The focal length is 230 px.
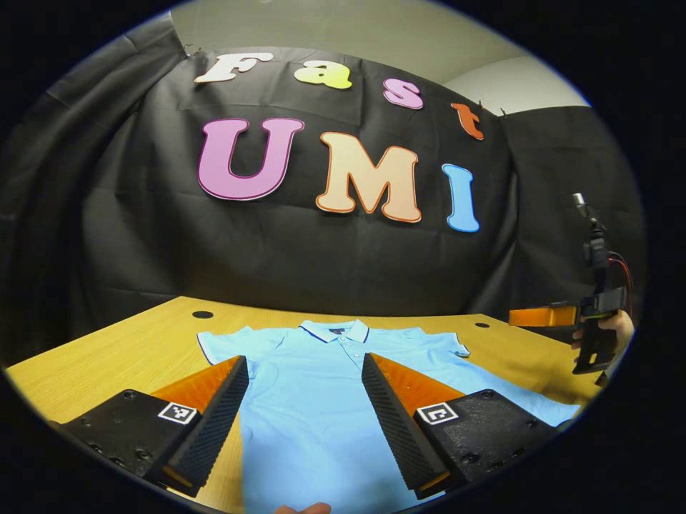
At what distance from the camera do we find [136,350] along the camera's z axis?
0.22 meters

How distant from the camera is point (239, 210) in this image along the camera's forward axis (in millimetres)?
570

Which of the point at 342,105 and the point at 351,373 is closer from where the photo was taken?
the point at 351,373

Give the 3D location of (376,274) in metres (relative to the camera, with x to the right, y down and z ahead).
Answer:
(0.100, 0.057, 0.663)

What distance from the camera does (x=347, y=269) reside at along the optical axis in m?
0.65

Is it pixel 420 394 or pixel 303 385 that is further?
pixel 303 385

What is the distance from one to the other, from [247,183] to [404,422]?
65.1 centimetres

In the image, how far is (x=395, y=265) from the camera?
26.48 inches

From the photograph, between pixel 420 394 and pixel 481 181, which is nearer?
pixel 420 394

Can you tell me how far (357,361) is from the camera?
1.165ft

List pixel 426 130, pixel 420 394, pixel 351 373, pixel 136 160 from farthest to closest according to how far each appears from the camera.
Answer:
pixel 426 130 → pixel 136 160 → pixel 351 373 → pixel 420 394

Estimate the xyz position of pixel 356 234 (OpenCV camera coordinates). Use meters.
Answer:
(0.038, -0.072, 0.642)

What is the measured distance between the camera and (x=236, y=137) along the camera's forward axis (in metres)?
0.55

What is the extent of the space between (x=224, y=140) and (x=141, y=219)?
1.245 ft

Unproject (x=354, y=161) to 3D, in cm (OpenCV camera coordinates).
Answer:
(4.4, -32.3, 63.1)

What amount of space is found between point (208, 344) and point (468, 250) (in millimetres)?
808

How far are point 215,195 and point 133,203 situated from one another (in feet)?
0.97

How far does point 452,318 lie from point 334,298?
1.359 ft

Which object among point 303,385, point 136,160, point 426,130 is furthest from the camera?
point 426,130

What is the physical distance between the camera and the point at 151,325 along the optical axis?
1.058 ft

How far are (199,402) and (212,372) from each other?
3.4cm

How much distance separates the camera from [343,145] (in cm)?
62.4

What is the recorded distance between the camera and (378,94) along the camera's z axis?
65.5cm
